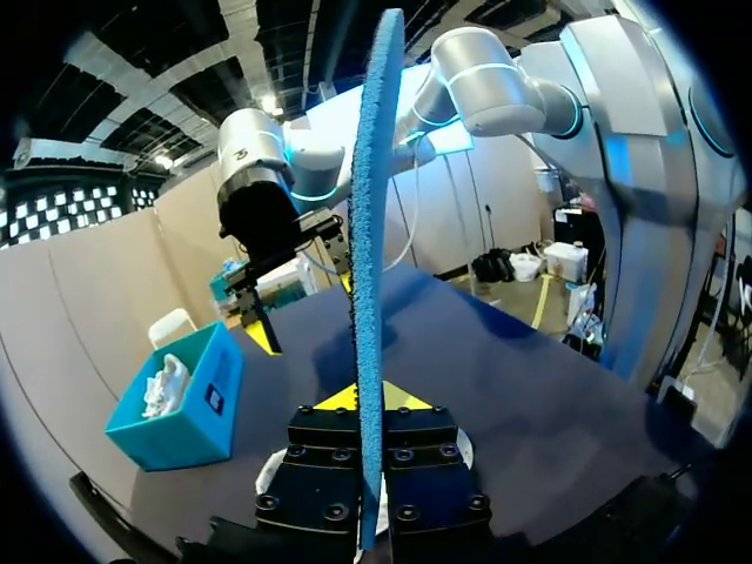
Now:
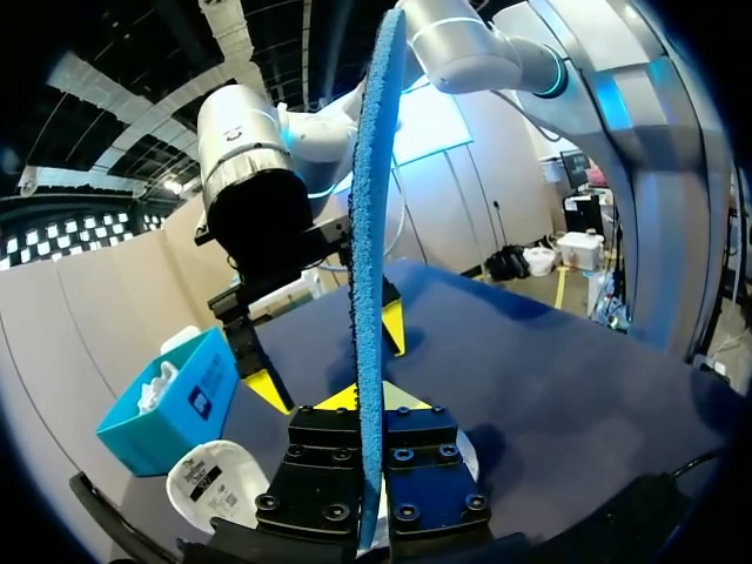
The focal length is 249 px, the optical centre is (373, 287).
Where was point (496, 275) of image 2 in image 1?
[481, 276]
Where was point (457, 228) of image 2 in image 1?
[448, 228]
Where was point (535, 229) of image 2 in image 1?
[523, 235]
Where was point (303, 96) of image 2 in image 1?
[303, 79]
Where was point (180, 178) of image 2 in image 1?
[171, 153]
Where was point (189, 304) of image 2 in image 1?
[177, 286]
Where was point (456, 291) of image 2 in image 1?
[450, 303]
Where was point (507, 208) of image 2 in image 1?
[498, 213]
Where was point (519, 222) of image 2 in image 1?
[509, 228]
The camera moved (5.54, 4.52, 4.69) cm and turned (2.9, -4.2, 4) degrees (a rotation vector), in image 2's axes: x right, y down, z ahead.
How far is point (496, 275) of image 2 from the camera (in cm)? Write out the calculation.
Match in image 1: (481, 276)
Lens distortion: too large to triangulate
Depth by eye ≈ 210.8 cm
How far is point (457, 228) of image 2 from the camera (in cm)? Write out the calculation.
Match in image 1: (448, 228)
Lens distortion: small
Corrected for the turn = (448, 228) rotated by (-2.9, 4.2, -4) degrees = (463, 234)
Shift in x = 463 - 457 = 6 px, too small to triangulate
Depth by eye ≈ 220.7 cm
